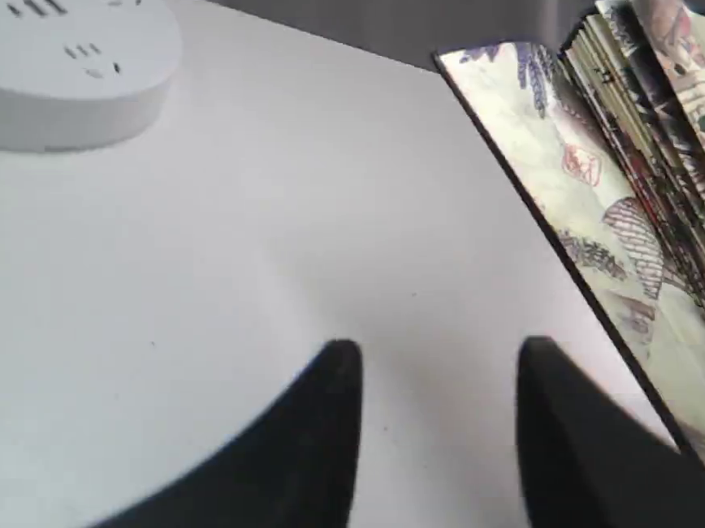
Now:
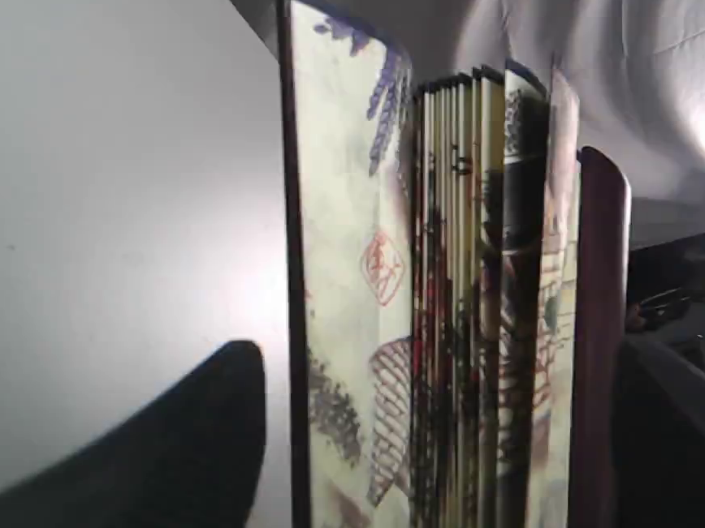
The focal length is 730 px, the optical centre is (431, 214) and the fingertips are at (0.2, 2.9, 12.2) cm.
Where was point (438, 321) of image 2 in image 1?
[647, 179]
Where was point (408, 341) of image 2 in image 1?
[629, 200]
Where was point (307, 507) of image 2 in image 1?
[599, 307]
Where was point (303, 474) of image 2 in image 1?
[587, 290]
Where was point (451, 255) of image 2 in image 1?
[632, 135]
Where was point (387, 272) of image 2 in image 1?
[587, 166]
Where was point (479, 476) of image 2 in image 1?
out of view
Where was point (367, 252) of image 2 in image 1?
[564, 161]
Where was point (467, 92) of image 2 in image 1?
[585, 32]
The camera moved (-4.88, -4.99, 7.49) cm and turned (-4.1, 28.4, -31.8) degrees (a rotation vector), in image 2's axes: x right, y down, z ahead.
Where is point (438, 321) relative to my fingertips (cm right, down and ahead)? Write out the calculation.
Same point in image 1: (647, 179)
Lens distortion: small
Without the rotation = (647, 179) rotated by (4.1, -28.4, 31.8) degrees = (296, 148)
Shift in y = 148 - 321 = -173 px
Pixels from centre = 148 - 214 = -66 px
Depth = (focal length * move down - pixels from centre * move ahead) / shift = (730 * (-4.99) - (-66) * 7.49) / (-173) = (-3642.7 - (-494.34)) / (-173) = -3148.36 / (-173) = 18.2 cm
Right of the camera = (x - centre x) * depth / focal length = (438 - 431) * 18.2 / 730 = 0.2 cm
Down from the camera = (y - centre y) * depth / focal length = (321 - 214) * 18.2 / 730 = 2.7 cm
From the fingertips = (right, down, depth) - fingertips = (0.2, 2.7, 18.2) - (0.2, 2.9, 12.2) = (0.0, -0.2, 6.0) cm
Between the fingers? no
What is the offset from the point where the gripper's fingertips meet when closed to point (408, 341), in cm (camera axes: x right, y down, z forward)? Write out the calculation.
Same point in image 1: (629, 200)
Lens distortion: small
Without the rotation = (629, 200) rotated by (4.1, -28.4, 31.8) degrees = (270, 156)
Shift in y = 156 - 341 = -185 px
Pixels from centre = 156 - 214 = -58 px
Depth = (focal length * move down - pixels from centre * move ahead) / shift = (730 * (-4.99) - (-58) * 7.49) / (-185) = (-3642.7 - (-434.42)) / (-185) = -3208.28 / (-185) = 17.3 cm
Right of the camera = (x - centre x) * depth / focal length = (408 - 431) * 17.3 / 730 = -0.5 cm
Down from the camera = (y - centre y) * depth / focal length = (341 - 214) * 17.3 / 730 = 3.0 cm
From the fingertips = (right, down, depth) - fingertips = (-0.5, 3.0, 17.3) - (0.2, 2.9, 12.2) = (-0.7, 0.1, 5.1) cm
Between the fingers? no
